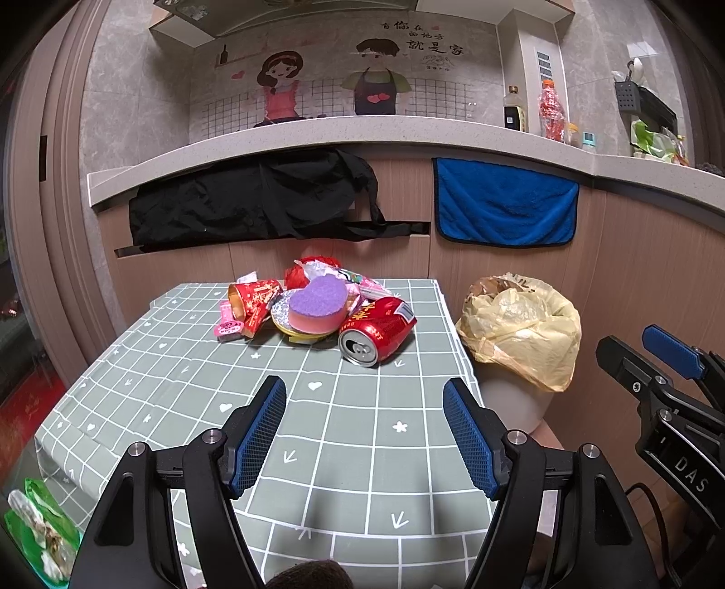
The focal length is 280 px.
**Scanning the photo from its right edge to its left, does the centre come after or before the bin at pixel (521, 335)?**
After

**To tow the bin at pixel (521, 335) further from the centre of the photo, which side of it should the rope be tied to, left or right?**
Right

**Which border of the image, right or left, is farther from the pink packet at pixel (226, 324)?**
Right

